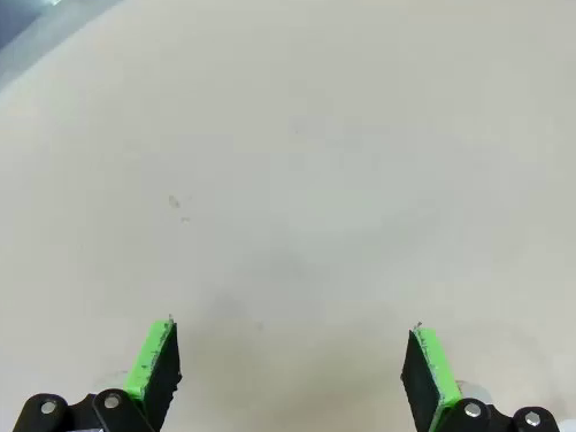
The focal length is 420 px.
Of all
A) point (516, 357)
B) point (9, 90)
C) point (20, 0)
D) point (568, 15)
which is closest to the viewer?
point (516, 357)

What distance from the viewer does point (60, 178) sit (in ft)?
0.863

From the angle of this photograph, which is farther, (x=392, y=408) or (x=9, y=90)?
(x=9, y=90)

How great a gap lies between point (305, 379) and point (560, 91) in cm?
25.4

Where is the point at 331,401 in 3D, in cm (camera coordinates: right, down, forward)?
(2.6, 10.7, 22.5)

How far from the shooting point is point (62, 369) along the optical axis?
0.244 m

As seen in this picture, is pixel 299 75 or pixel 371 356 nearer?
pixel 371 356

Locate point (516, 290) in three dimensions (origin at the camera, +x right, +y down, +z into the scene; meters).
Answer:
(0.138, 0.043, 0.222)

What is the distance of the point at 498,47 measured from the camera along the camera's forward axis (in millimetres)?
244

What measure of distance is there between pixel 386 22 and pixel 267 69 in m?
0.087

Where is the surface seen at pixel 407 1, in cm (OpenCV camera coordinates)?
(8.3, -14.8, 25.5)

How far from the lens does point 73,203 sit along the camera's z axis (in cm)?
25.9

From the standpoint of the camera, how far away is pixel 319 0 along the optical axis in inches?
10.27

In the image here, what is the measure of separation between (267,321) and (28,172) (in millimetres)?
206

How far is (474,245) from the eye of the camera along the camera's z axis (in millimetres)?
229

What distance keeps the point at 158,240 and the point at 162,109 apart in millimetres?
86

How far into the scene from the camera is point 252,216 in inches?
9.63

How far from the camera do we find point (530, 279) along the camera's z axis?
0.730ft

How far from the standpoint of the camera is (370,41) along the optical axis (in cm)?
25.3

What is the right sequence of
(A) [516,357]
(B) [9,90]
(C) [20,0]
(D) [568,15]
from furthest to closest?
(C) [20,0]
(B) [9,90]
(D) [568,15]
(A) [516,357]

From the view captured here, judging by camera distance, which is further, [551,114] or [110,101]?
[110,101]

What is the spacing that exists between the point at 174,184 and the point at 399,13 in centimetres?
18.8

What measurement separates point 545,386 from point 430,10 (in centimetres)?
25.7
